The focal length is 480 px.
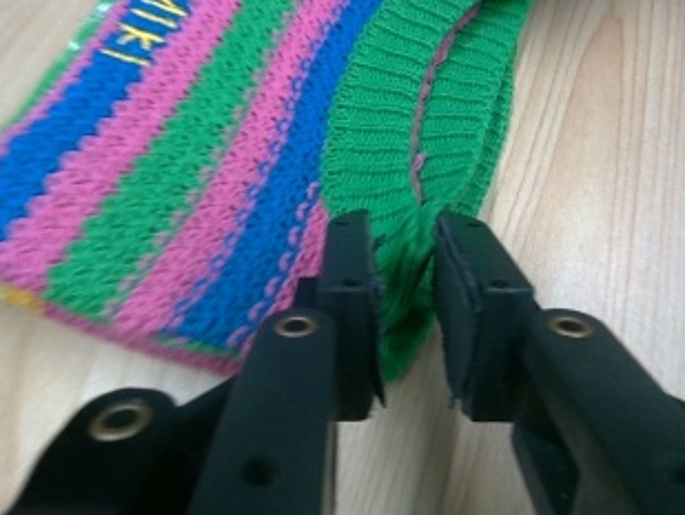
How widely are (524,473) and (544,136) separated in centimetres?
9.3

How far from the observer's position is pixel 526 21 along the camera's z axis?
0.151 m

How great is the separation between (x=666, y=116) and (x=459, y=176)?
0.061 meters

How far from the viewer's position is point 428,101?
0.135 m

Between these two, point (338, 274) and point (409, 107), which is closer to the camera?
point (338, 274)

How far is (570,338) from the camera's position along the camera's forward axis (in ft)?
0.222

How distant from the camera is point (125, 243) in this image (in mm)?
117

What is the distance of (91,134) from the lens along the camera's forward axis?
5.02 inches

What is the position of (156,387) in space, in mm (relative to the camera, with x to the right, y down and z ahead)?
(-46, 32, 121)

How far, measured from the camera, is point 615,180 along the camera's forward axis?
0.122m

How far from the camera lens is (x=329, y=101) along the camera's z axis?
0.135 meters

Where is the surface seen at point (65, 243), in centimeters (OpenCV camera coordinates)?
(-6.5, -0.3, 11.6)

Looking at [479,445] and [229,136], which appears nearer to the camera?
[479,445]

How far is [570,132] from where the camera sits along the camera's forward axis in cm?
13.1

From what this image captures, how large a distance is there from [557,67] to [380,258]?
0.296ft

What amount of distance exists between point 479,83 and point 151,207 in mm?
96

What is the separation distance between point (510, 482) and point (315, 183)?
8.2cm

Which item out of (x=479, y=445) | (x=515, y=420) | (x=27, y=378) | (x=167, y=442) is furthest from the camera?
(x=27, y=378)

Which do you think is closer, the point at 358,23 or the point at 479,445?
the point at 479,445

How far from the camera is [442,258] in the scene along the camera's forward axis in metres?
0.092

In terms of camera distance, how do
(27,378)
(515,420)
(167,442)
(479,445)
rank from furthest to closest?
(27,378), (479,445), (515,420), (167,442)

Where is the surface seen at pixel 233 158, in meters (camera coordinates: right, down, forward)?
(-0.028, -0.026, 0.128)

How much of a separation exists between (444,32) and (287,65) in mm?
47
